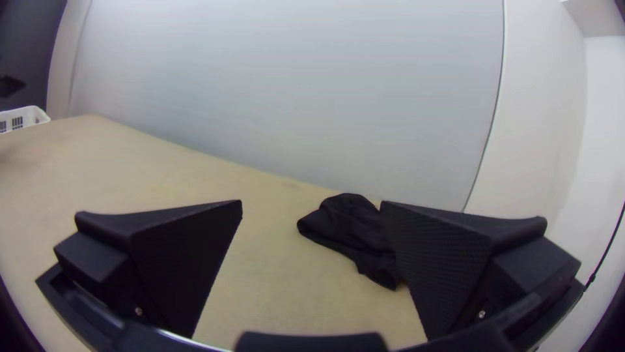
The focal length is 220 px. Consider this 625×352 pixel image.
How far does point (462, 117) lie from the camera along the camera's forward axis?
1.905 feet

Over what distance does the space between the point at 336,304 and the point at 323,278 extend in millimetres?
47

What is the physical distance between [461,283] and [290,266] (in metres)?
0.252

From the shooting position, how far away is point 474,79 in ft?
1.810

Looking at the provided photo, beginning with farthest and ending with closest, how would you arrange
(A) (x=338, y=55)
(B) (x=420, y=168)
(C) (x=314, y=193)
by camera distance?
(B) (x=420, y=168), (A) (x=338, y=55), (C) (x=314, y=193)

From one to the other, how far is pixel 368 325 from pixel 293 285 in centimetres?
10.0

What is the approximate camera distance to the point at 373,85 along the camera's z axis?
571 mm

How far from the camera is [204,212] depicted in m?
0.071

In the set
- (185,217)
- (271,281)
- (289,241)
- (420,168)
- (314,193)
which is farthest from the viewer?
(420,168)

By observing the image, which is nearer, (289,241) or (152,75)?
(289,241)

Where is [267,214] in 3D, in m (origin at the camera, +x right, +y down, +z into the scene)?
(-0.079, 0.113, 0.375)

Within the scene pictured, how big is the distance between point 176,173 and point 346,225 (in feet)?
1.176

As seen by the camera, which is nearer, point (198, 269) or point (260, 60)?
point (198, 269)

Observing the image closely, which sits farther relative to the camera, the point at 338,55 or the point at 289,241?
the point at 338,55

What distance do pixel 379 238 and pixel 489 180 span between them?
0.618 metres

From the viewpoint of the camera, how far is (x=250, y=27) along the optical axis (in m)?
0.544

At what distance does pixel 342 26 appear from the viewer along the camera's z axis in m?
0.537

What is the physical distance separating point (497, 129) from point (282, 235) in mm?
757

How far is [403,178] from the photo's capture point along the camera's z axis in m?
0.625

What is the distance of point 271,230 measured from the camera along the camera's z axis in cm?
32.9

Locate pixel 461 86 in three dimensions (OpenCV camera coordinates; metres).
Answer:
(0.456, -0.194, 0.559)

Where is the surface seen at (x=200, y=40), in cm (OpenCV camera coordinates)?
(-33.9, -32.8, 55.3)

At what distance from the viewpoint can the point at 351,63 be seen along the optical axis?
1.838ft
